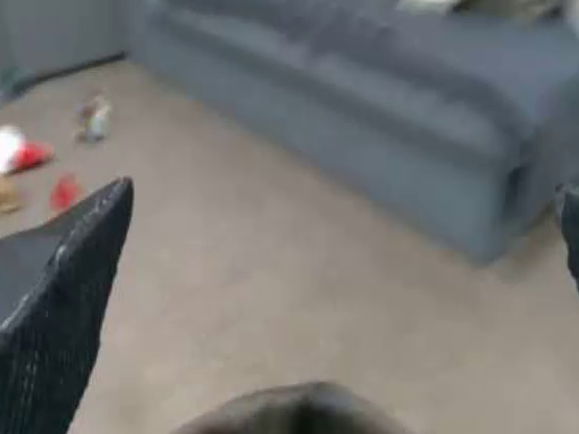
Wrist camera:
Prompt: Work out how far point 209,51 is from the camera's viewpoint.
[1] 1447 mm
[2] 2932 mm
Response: 1

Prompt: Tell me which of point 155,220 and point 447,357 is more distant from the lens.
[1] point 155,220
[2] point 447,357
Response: 1

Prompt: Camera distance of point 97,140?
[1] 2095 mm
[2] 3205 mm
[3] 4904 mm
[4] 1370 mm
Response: 4

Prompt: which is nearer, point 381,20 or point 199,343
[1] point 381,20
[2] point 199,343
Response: 2

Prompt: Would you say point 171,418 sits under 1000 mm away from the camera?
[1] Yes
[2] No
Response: 1

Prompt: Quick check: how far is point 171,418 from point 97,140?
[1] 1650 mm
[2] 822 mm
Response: 2

